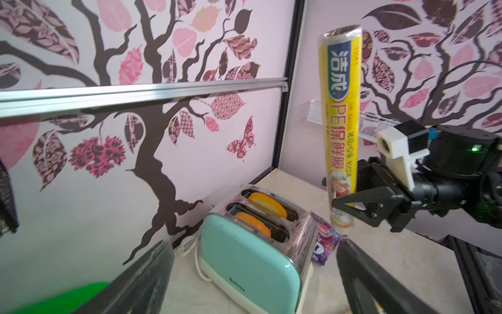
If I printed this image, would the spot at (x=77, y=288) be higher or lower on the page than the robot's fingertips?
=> lower
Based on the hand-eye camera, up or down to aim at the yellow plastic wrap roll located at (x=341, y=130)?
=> up
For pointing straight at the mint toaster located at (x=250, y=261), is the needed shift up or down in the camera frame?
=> down
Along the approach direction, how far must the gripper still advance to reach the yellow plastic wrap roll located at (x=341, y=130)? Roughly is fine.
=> 5 inches
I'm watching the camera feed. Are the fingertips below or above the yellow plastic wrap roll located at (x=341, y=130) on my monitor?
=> below
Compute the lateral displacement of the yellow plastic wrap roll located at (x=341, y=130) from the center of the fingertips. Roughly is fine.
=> right by 4 inches
